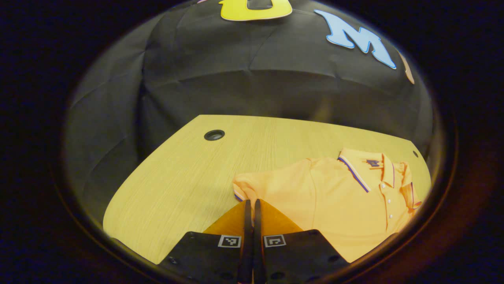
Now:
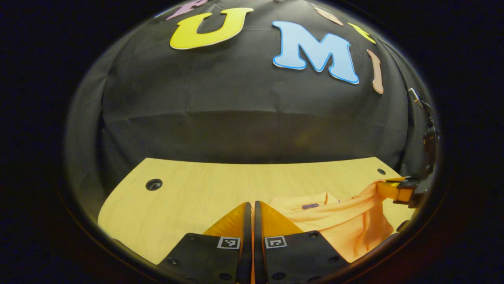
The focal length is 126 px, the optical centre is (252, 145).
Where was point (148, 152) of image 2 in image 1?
[201, 111]
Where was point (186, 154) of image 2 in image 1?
[245, 112]
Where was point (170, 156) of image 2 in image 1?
[226, 115]
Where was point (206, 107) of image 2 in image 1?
[270, 67]
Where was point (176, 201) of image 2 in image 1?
[247, 148]
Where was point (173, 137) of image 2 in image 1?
[232, 94]
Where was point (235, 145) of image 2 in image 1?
[298, 105]
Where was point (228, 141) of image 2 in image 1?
[292, 100]
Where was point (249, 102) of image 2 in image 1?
[312, 66]
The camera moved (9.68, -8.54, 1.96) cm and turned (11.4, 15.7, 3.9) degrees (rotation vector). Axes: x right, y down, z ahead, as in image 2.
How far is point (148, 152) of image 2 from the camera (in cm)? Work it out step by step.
In image 1: (201, 111)
Lens distortion: too large to triangulate
Estimated depth ≈ 43.0 cm
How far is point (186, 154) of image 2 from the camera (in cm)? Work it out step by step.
In image 1: (245, 112)
Lens distortion: too large to triangulate
Estimated depth ≈ 45.2 cm
